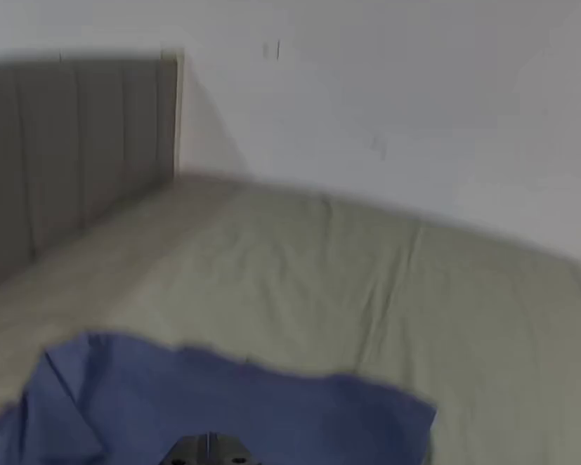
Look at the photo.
camera depth of point [461, 74] = 1.00 m.
point [472, 59] depth value = 0.98 m.
point [486, 274] camera distance = 0.82 m.
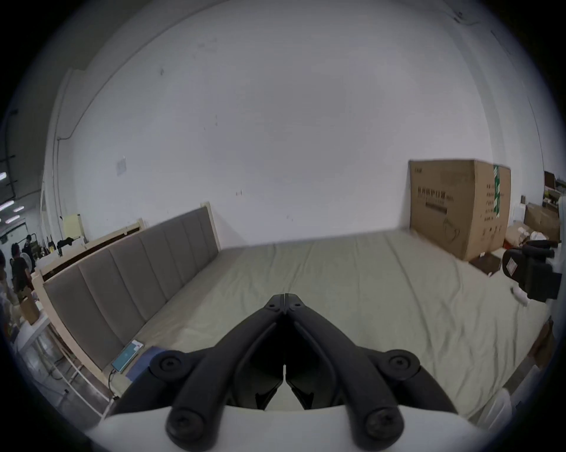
camera depth of point [143, 204] = 1.26 m.
point [313, 149] depth value = 1.01 m.
point [323, 120] camera distance = 0.94 m.
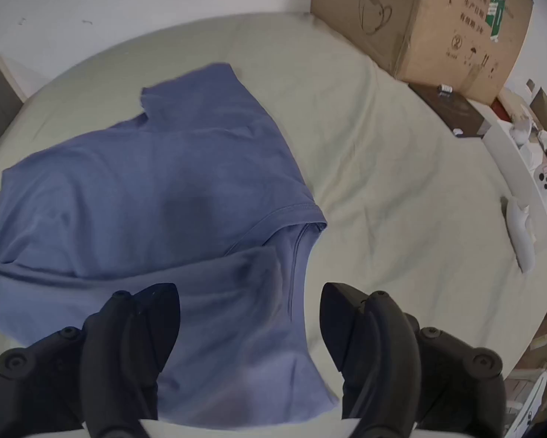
camera depth of point [198, 276] = 0.18 m.
point [113, 259] depth value = 0.17 m.
point [158, 68] camera distance = 0.34 m.
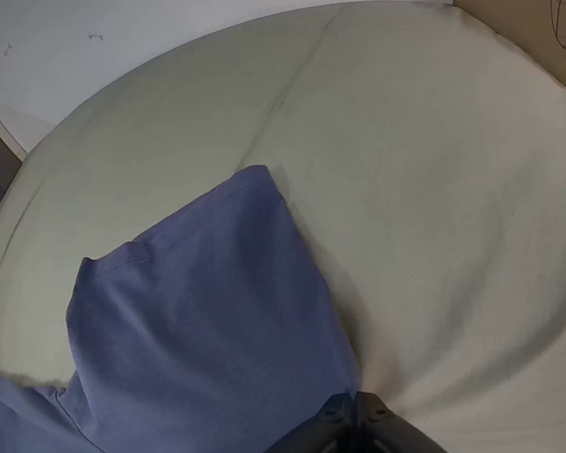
camera depth of point [478, 338] = 0.10 m.
point [444, 43] depth value = 0.29 m.
point [489, 404] camera distance = 0.08 m.
